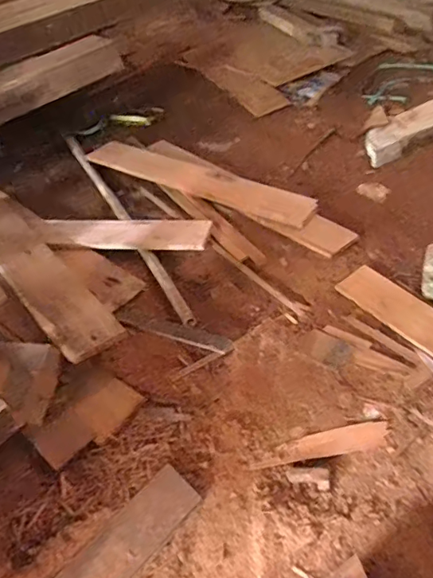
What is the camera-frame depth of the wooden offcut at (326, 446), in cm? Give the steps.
Edges: (250, 464), (386, 436)
Real span across the view ≈ 24.5 cm
Span in the image = √((386 − 250)² + (464 − 436)²) = 139 px
Focal length ≈ 490 px
Depth = focal length × real span ÷ span in the image = 490 × 24.5 ÷ 139 = 86.4 cm
